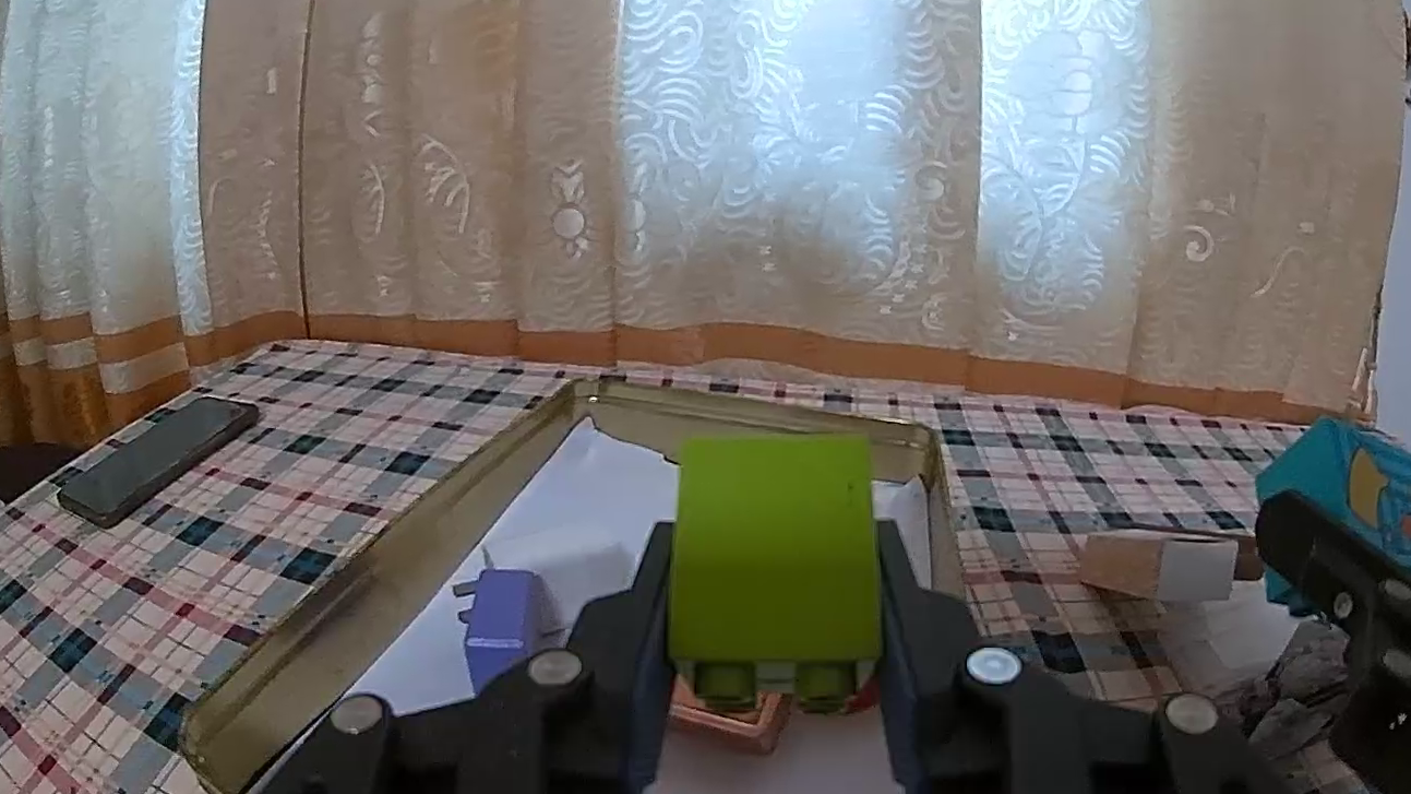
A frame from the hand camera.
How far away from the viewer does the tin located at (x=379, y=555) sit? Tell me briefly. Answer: Seen from the camera, the tin located at (x=379, y=555) lies at a depth of 196 millimeters.
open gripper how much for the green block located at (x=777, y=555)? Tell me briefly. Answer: Side to side, the width of the green block located at (x=777, y=555) is about 31 millimeters.
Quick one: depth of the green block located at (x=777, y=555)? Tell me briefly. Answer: The estimated depth of the green block located at (x=777, y=555) from the camera is 96 millimeters.
